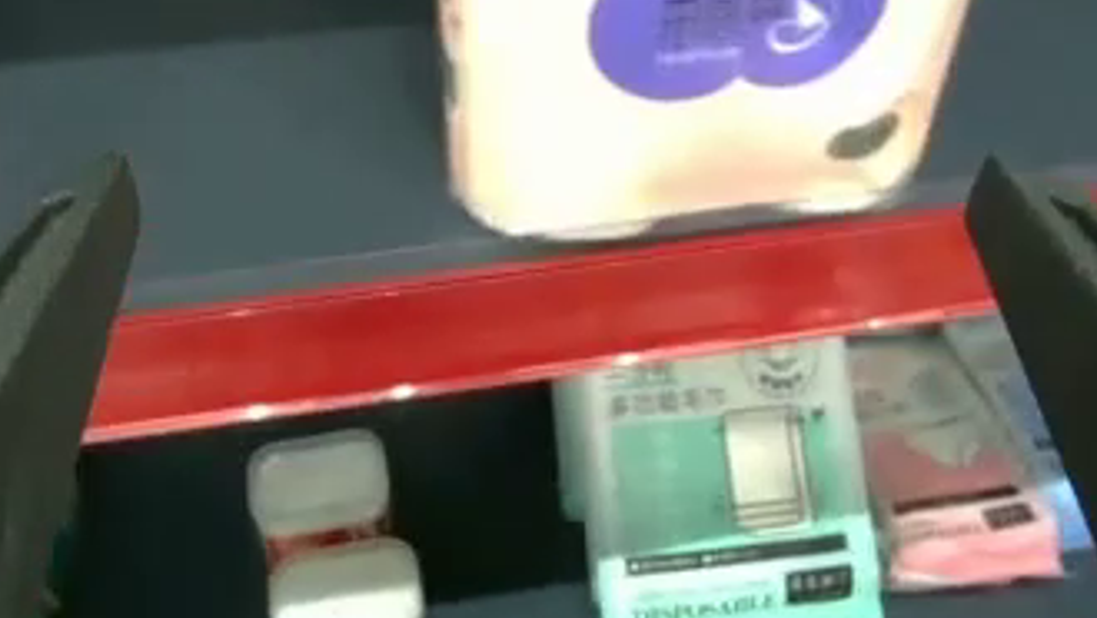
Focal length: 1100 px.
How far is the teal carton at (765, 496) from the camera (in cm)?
68.8
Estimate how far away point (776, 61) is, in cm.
30.9
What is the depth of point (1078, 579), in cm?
69.1
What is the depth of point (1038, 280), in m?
0.117
